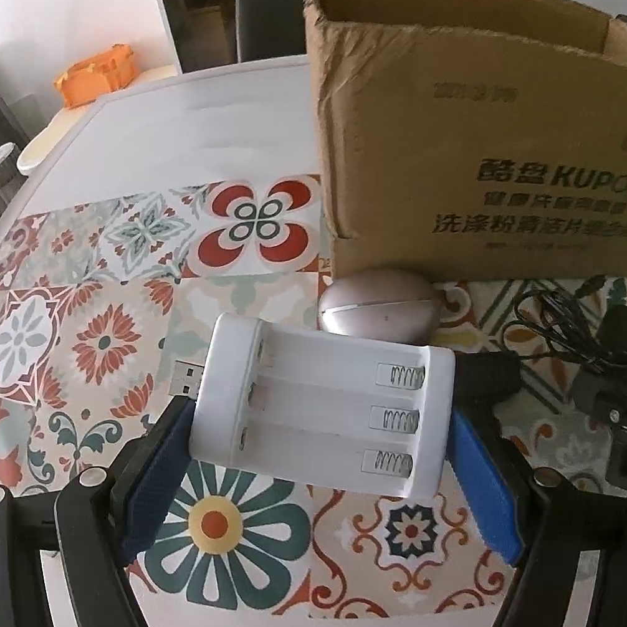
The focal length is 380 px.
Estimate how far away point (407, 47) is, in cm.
10.4
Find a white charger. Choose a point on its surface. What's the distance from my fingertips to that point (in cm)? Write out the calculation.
Where the fingertips would meet: at (318, 400), depth ≈ 13.1 cm
White charger: at (315, 407), depth ≈ 10.8 cm
Ahead = object depth − fingertip depth = 10.8 − 13.1 = -2.3 cm
Right of the fingertips ≈ -0.1 cm
Down from the fingertips ≈ -0.4 cm
Total distance = √(ahead² + right² + down²) = √((-2.3)² + (-0.1)² + (-0.4)²) = 2.3 cm
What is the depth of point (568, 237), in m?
0.180
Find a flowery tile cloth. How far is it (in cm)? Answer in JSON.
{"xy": [86, 306], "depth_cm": 23.8}
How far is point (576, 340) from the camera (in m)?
0.142
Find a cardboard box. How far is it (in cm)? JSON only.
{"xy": [498, 131], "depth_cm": 13.0}
